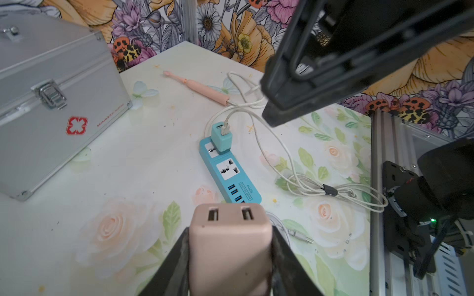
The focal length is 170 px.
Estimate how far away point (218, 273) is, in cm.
7.5
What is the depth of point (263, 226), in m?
0.08
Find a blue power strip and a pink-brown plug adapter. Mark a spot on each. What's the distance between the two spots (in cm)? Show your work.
Blue power strip: pixel (237, 189), depth ~ 29.1 cm
Pink-brown plug adapter: pixel (229, 228), depth ~ 7.5 cm
Difference across the image ~ 4.1 cm
Depth difference = 29.1 - 7.5 = 21.6 cm
Distance = sqrt(difference across the image**2 + depth difference**2) = sqrt(4.1**2 + 21.6**2) = 22.0 cm
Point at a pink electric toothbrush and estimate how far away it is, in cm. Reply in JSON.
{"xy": [216, 96], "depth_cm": 46.7}
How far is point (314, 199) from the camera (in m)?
0.33
